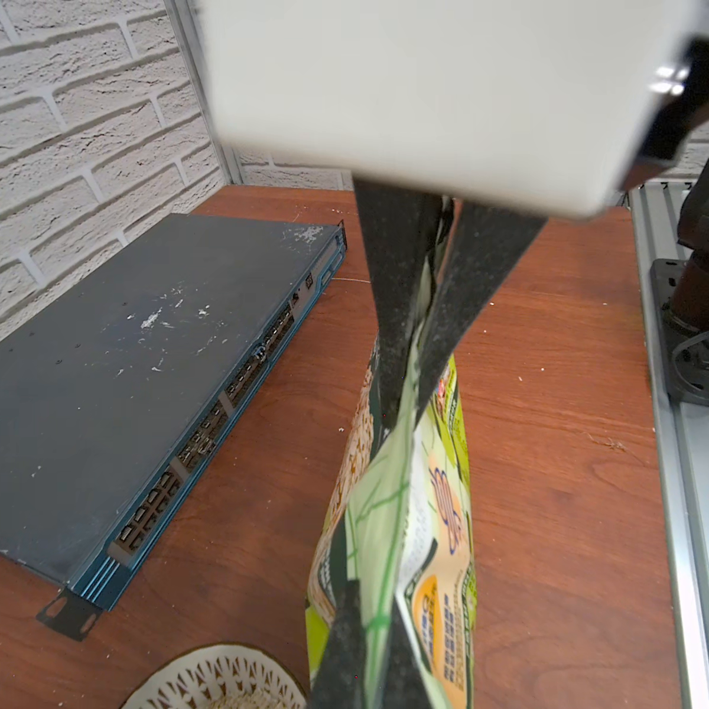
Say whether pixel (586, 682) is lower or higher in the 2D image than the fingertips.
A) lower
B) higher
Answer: A
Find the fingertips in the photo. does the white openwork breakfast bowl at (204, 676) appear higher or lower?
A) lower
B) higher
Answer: A
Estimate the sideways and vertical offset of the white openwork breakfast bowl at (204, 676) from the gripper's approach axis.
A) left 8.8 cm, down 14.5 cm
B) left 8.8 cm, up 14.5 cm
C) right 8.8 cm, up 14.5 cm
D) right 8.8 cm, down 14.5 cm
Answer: A
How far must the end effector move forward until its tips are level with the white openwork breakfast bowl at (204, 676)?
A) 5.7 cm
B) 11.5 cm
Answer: A
